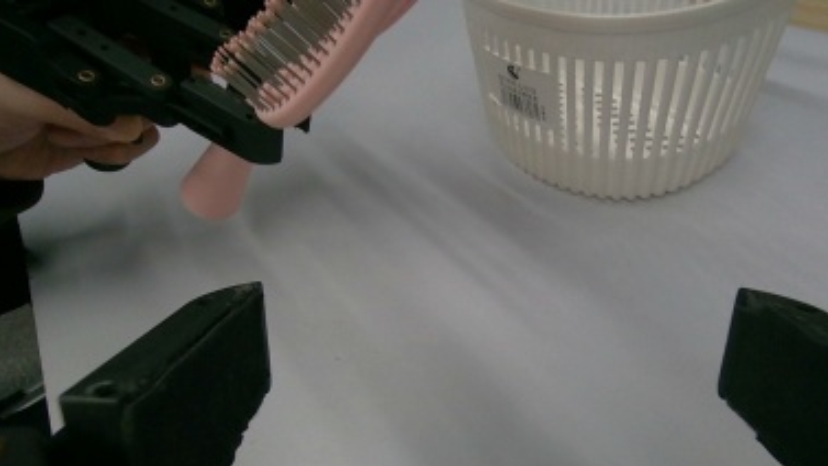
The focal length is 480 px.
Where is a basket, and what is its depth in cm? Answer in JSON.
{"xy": [622, 80], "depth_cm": 19.5}
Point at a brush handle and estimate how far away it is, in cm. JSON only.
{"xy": [214, 181], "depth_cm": 23.2}
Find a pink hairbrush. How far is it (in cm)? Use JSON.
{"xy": [288, 60], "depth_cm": 14.9}
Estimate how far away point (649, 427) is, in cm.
17.9
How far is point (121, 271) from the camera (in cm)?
30.4
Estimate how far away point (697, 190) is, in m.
0.246
